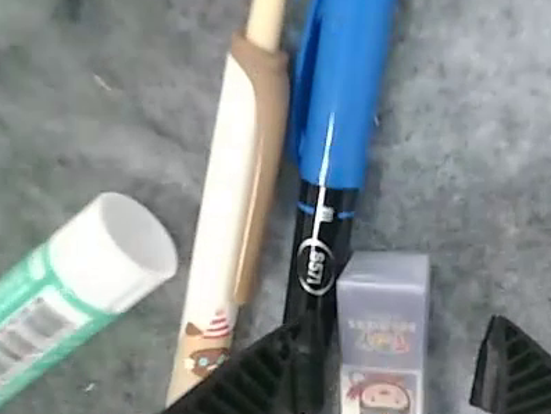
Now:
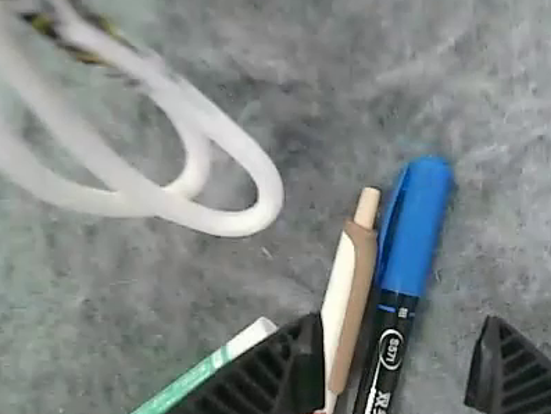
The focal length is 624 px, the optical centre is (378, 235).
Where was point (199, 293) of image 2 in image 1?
[7, 152]
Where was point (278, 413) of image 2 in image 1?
on the gripper
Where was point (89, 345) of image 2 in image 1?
out of view
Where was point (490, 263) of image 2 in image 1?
[459, 98]
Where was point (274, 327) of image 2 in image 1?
[132, 202]
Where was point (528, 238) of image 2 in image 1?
[521, 56]
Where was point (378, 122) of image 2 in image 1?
out of view
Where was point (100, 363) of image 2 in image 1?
out of view
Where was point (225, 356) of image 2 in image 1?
[54, 257]
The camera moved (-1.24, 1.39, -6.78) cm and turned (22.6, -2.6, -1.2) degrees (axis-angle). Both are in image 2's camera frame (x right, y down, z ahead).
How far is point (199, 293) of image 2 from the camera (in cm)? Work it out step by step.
In image 1: (7, 152)
Lens distortion: small
Without the rotation = (7, 152) rotated by (-22.6, 2.6, 1.2) degrees = (36, 394)
Disparity in x = 36 - 199 = -163 px
Pixels from centre = 36 - 378 = -342 px
Depth = (focal length · move right - pixels from centre · move ahead) / disparity = (624 · (-1.24) - (-342) · (-6.78)) / (-163) = (-773.76 - 2318.76) / (-163) = -3092.52 / (-163) = 19.0 cm
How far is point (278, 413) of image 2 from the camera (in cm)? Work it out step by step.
In image 1: it moves with the camera, so can't triangulate
Depth ≈ 10.4 cm
